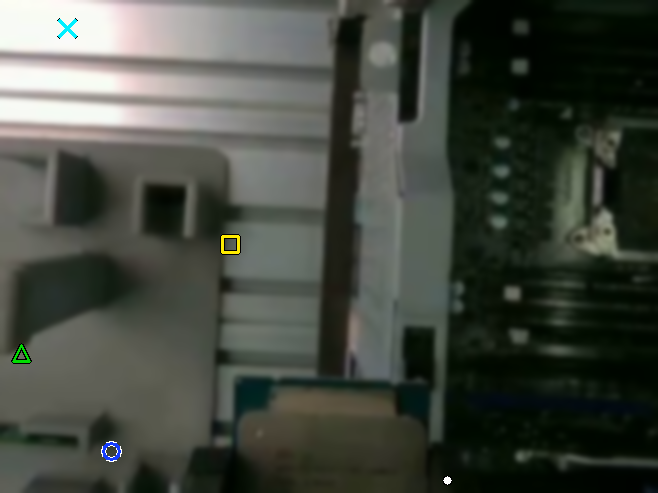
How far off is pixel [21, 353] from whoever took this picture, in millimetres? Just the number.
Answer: 362
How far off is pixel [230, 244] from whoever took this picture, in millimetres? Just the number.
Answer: 374
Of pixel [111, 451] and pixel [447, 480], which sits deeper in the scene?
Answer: pixel [111, 451]
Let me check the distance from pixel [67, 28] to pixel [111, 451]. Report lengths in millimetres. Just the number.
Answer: 235
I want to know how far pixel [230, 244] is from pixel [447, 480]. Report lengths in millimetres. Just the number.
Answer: 251
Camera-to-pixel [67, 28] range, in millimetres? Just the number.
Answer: 365
